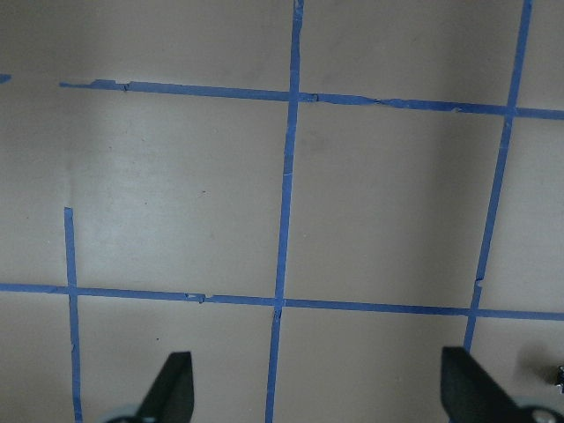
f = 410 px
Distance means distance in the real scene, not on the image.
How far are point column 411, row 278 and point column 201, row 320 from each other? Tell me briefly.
Roughly 25.9 centimeters.
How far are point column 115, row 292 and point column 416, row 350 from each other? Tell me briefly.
Roughly 37.5 centimeters.
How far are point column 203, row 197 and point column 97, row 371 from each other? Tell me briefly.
Roughly 26.4 centimeters.
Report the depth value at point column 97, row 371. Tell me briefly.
Estimated at 51.0 centimeters.
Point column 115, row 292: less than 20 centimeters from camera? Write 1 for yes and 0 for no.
0
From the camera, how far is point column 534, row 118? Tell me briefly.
Roughly 44.8 centimeters.
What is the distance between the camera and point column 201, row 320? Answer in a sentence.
I'd say 49.7 centimeters.
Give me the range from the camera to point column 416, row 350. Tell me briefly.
Roughly 51.0 centimeters.
